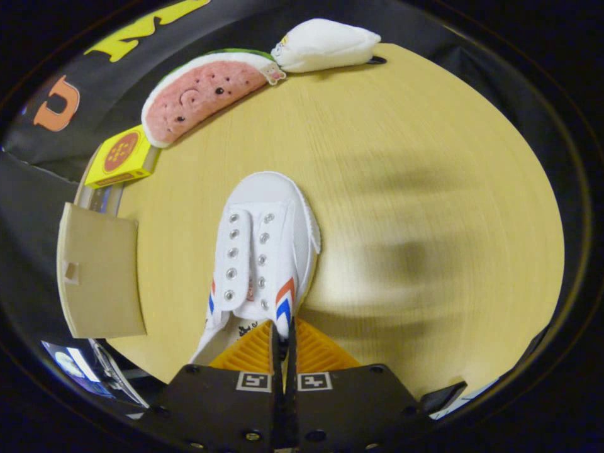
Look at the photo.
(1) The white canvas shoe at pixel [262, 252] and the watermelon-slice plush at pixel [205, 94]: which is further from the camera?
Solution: the watermelon-slice plush
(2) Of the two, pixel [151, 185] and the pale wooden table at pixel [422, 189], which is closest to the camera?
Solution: the pale wooden table at pixel [422, 189]
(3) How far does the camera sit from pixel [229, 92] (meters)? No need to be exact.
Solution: approx. 0.25m
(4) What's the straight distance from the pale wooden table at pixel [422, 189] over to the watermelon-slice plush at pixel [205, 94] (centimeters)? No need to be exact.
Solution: approx. 35cm
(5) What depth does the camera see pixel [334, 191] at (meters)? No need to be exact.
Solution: approx. 0.20m
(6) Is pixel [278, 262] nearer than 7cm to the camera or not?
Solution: no
